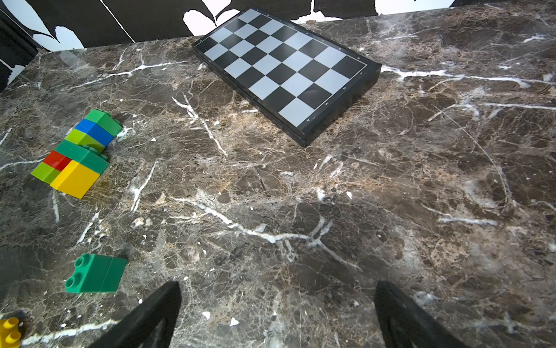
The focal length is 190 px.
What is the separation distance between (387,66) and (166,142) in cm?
34.6

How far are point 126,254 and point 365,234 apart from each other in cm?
26.6

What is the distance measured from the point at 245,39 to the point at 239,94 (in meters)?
0.09

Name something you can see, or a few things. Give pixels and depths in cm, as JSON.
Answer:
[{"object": "dark green brick", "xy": [96, 274], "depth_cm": 19.0}]

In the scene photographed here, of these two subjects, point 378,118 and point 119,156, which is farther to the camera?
point 119,156

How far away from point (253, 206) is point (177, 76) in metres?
0.29

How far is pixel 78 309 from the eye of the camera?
8.19 inches

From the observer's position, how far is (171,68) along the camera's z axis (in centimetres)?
37.7

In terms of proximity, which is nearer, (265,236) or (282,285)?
(282,285)

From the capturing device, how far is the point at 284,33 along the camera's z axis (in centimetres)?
31.4

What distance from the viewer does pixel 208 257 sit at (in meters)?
0.21

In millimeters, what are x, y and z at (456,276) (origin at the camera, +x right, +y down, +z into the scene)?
(158, 80, 170)

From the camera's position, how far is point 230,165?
0.848 feet

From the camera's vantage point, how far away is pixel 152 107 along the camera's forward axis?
33.6cm

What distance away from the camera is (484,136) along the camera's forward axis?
0.22 meters

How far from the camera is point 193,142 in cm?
28.5

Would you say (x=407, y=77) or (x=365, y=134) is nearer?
(x=365, y=134)

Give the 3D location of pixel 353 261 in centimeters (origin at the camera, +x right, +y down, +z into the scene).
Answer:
(7.5, 7.4, 18.7)
